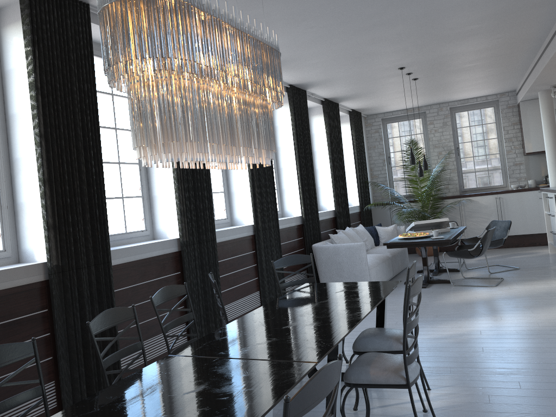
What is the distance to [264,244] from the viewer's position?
20.9ft

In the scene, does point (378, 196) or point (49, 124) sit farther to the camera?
point (378, 196)

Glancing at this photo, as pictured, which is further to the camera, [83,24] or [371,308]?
[83,24]

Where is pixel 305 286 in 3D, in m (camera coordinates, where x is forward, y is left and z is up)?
(4.27, -0.24, -0.86)

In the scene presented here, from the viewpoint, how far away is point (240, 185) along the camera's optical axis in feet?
21.0

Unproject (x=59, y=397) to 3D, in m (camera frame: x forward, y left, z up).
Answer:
(3.52, 1.60, -1.52)

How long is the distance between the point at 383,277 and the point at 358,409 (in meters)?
4.27

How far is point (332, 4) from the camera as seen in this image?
4637 mm

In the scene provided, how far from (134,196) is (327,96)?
16.3ft

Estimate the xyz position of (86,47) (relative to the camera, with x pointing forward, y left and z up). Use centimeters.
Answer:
(399, 159, 118)

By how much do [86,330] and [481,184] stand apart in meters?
9.37

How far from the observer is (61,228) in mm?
3604

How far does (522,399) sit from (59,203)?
3.51 meters

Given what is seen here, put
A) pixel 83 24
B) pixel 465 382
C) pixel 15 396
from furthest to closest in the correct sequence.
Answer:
1. pixel 83 24
2. pixel 465 382
3. pixel 15 396

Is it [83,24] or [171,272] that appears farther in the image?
[171,272]

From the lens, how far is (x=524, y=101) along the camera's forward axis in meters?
9.93

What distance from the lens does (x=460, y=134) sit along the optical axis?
10.9 metres

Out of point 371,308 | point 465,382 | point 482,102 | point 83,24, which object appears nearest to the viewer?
point 371,308

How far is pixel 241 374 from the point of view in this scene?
220cm

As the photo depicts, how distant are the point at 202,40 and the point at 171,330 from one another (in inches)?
132

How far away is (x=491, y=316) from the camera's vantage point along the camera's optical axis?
16.9ft

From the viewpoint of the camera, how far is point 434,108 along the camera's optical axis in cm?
1098

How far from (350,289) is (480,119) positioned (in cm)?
824
